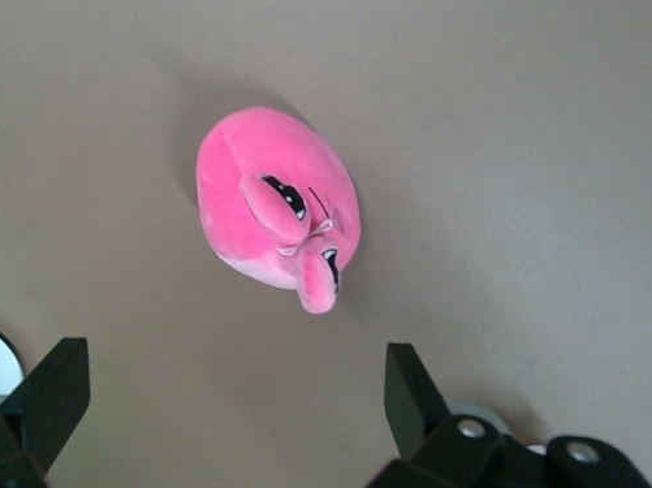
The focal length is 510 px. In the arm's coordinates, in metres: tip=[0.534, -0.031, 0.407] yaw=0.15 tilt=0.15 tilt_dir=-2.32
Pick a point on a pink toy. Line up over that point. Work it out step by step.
Pink toy: at (279, 203)
Where the gripper would land: (289, 215)
Error right in the picture ≈ -0.008 m
Error up in the picture ≈ 0.007 m
Picture right, in the arm's axes = (cos(yaw), sin(yaw)) = (cos(0.15), sin(0.15)) = (0.989, 0.149)
Picture up, in the arm's axes = (-sin(yaw), cos(yaw)) = (-0.149, 0.989)
Move = error right · picture right + error up · picture up = -0.008 · (0.989, 0.149) + 0.007 · (-0.149, 0.989) = (-0.009, 0.006) m
Goal = tip + move = (0.534, -0.031) + (-0.009, 0.006) = (0.525, -0.025) m
Length of the move = √((-0.009)² + 0.006²) = 0.011 m
Lined up already (within 0.02 m)? 0.011 < 0.02, so yes
